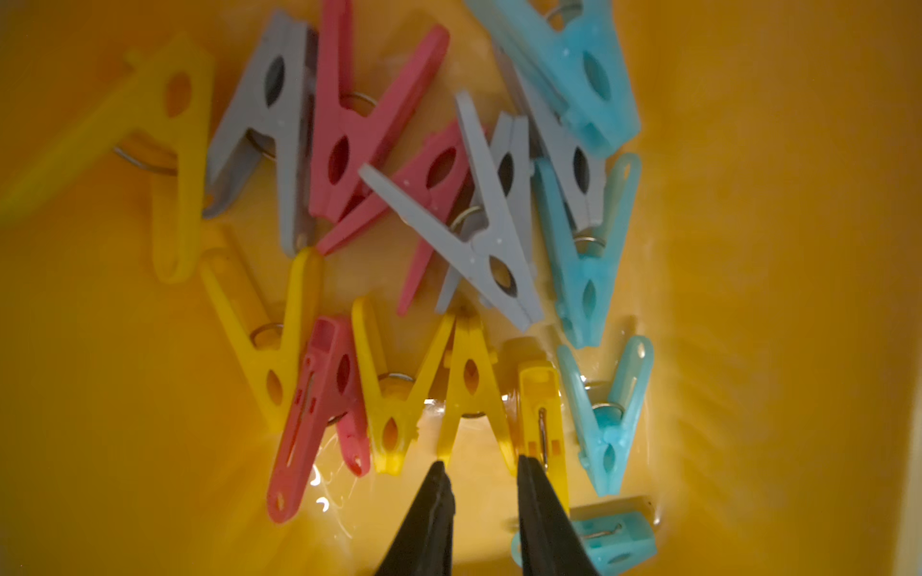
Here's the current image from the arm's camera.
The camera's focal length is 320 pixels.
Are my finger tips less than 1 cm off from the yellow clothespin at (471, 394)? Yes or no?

no

